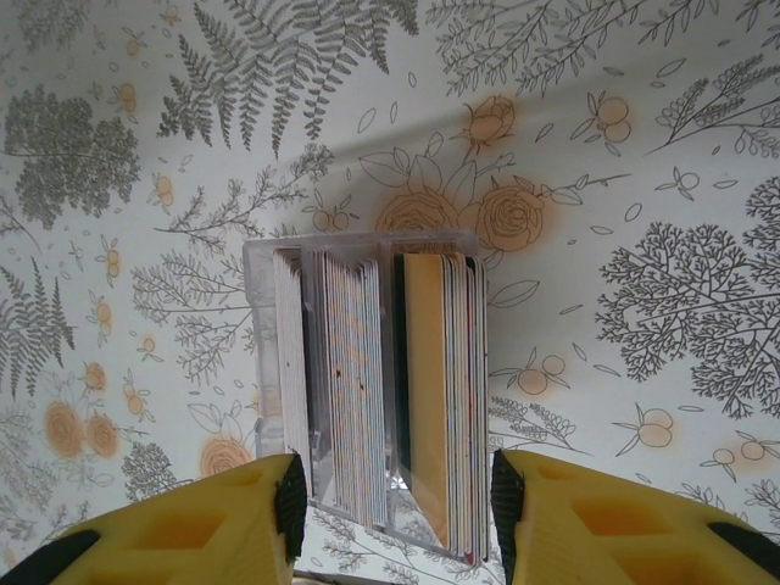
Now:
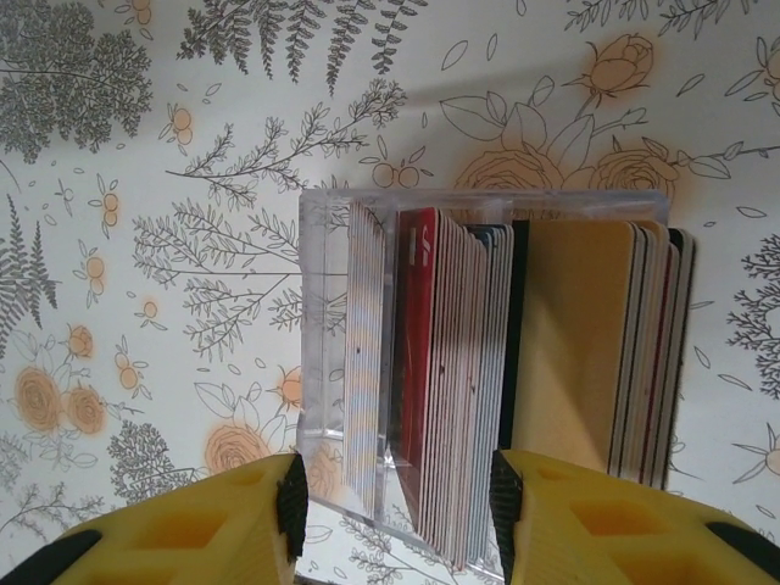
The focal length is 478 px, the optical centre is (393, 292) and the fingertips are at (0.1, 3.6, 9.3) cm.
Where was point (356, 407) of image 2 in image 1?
[291, 411]
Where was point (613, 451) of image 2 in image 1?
[449, 423]
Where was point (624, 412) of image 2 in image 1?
[452, 394]
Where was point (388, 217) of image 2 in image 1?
[302, 259]
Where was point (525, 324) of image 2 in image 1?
[408, 332]
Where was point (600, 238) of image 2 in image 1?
[427, 266]
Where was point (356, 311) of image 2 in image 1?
[284, 335]
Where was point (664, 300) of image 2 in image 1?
[468, 311]
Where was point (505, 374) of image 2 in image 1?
[384, 373]
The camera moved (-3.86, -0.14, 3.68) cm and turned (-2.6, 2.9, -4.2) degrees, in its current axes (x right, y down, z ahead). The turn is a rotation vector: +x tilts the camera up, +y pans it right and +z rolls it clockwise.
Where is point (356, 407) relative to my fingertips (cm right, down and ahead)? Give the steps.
Match in image 1: (291, 411)
Lens distortion: small
Corrected for the turn = (291, 411) rotated by (2.6, -2.9, 4.2) degrees = (259, 381)
Disparity in x = 259 - 356 = -97 px
Pixels from centre = 259 - 393 = -134 px
Depth = (focal length * move right - pixels from centre * move ahead) / disparity = (478 * (-3.86) - (-134) * 3.68) / (-97) = (-1845.08 - (-493.12)) / (-97) = -1351.96 / (-97) = 13.9 cm
Right of the camera = (x - centre x) * depth / focal length = (356 - 393) * 13.9 / 478 = -1.1 cm
Down from the camera = (y - centre y) * depth / focal length = (407 - 292) * 13.9 / 478 = 3.3 cm
Offset = (right, down, depth) - fingertips = (-1.1, 3.3, 13.9) - (0.1, 3.6, 9.3) = (-1.2, -0.3, 4.6) cm
Between the fingers? no
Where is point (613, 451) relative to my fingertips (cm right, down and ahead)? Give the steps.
Match in image 1: (449, 423)
Lens distortion: small
Corrected for the turn = (449, 423) rotated by (2.6, -2.9, 4.2) degrees = (415, 402)
Disparity in x = 415 - 613 = -198 px
Pixels from centre = 415 - 393 = 22 px
Depth = (focal length * move right - pixels from centre * move ahead) / disparity = (478 * (-3.86) - 22 * 3.68) / (-198) = (-1845.08 - 80.96) / (-198) = -1926.04 / (-198) = 9.7 cm
Right of the camera = (x - centre x) * depth / focal length = (613 - 393) * 9.7 / 478 = 4.5 cm
Down from the camera = (y - centre y) * depth / focal length = (451 - 292) * 9.7 / 478 = 3.2 cm
Offset = (right, down, depth) - fingertips = (4.5, 3.2, 9.7) - (0.1, 3.6, 9.3) = (4.4, -0.4, 0.4) cm
Between the fingers? maybe
